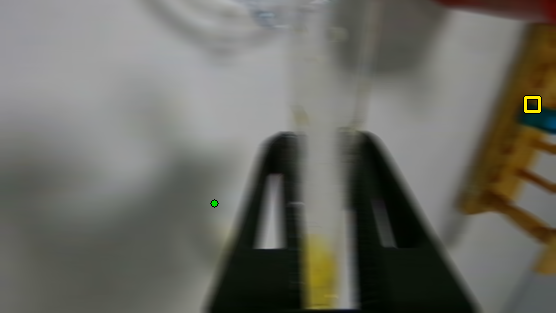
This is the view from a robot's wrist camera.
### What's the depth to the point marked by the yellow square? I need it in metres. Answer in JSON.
{"value_m": 0.264}

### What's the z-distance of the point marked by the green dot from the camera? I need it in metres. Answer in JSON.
{"value_m": 0.211}

